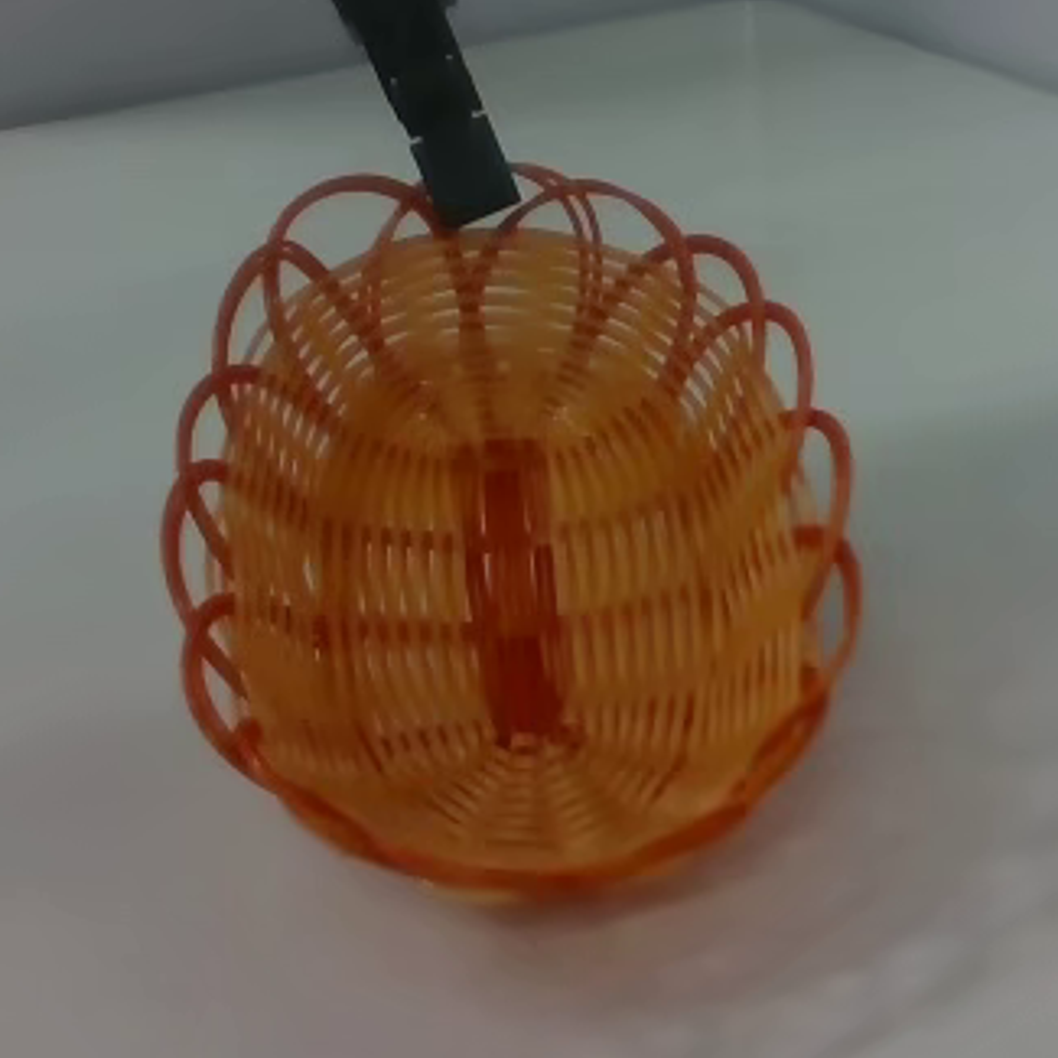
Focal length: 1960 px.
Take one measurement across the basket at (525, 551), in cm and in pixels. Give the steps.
Real size ≈ 16.3 cm
Edge pixels: (163, 552), (849, 514)
Size in the image = sqrt((849 - 163)^2 + (552 - 514)^2) = 687 px
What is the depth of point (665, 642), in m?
0.378
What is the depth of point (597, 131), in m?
0.791
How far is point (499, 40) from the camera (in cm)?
95.2
